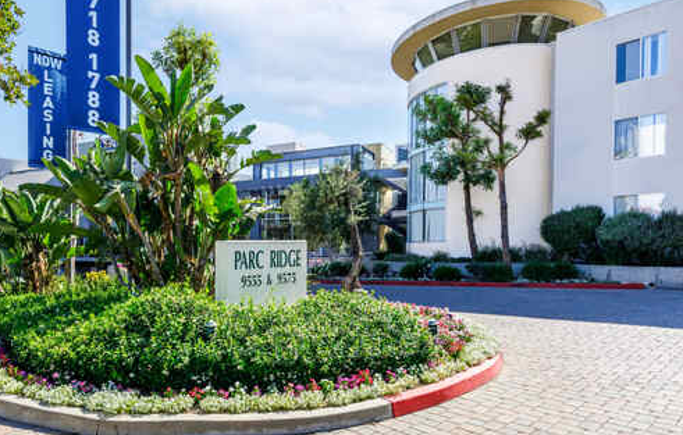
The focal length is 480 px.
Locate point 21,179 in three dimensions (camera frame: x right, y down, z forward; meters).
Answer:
(-40.79, -4.78, 58.64)

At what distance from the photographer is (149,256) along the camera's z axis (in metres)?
7.74

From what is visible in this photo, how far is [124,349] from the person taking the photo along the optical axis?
16.9 feet

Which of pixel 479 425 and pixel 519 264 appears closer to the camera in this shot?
pixel 479 425

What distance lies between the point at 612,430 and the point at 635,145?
18.4 metres

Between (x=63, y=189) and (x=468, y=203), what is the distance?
1831 cm

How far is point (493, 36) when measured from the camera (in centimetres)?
2555

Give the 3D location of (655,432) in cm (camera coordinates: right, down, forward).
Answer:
(285, 195, 464)

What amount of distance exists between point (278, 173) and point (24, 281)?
126ft

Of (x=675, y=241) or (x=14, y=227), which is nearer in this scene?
(x=14, y=227)

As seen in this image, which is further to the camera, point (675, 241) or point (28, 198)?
point (675, 241)

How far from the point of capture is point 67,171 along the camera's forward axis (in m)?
6.86

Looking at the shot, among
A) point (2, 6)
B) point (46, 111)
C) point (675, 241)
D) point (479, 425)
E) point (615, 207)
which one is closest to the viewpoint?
point (479, 425)

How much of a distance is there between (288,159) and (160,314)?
4369cm

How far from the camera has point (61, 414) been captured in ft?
14.9

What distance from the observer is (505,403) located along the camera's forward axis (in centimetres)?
542

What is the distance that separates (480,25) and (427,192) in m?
9.30

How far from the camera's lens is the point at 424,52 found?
2858 cm

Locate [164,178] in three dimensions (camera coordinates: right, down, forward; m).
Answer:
(-2.85, -0.63, 7.54)

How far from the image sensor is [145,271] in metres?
8.33

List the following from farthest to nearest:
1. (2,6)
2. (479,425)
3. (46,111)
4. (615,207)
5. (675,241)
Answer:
1. (615,207)
2. (675,241)
3. (46,111)
4. (2,6)
5. (479,425)

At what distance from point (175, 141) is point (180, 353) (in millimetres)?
3872

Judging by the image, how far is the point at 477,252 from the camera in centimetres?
2275
